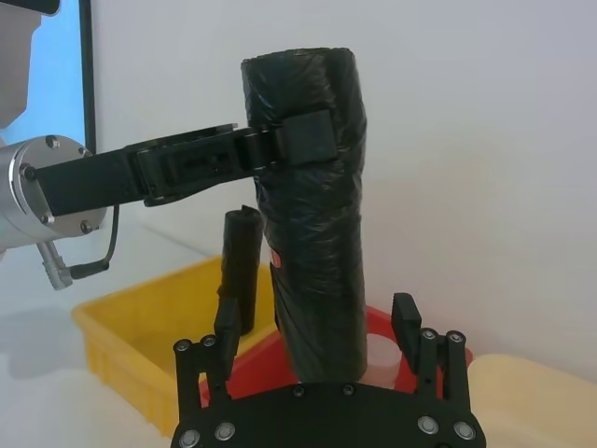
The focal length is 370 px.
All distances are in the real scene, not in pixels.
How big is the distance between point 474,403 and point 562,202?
229 millimetres

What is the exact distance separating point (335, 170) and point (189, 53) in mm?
562

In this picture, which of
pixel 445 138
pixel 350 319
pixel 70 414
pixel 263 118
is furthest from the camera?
pixel 445 138

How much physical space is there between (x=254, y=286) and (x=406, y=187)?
0.228m

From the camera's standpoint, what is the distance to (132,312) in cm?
43.0

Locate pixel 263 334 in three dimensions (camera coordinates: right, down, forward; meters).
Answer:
(-0.037, 0.112, 0.371)

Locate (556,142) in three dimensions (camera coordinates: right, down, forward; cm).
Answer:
(25.9, -8.3, 36.7)

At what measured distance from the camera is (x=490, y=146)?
1.313 feet

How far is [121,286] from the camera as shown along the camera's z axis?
56.2cm

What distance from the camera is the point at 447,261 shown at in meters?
0.454

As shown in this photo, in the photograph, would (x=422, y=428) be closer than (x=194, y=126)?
Yes

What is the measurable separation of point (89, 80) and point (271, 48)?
0.466 m

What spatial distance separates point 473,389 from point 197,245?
1.722 ft

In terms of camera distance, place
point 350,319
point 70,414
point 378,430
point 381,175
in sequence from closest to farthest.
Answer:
1. point 378,430
2. point 350,319
3. point 70,414
4. point 381,175

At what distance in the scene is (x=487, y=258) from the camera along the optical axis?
0.428 meters

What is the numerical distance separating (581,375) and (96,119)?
94.5 centimetres

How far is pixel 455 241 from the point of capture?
443 mm

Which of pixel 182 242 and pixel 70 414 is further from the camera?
pixel 182 242

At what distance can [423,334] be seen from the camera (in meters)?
0.147

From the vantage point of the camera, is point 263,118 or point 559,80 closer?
point 263,118

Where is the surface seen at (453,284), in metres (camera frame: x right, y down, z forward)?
(0.191, 0.075, 0.455)

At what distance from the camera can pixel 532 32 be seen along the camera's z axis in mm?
355

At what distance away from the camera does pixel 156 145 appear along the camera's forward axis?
148 mm
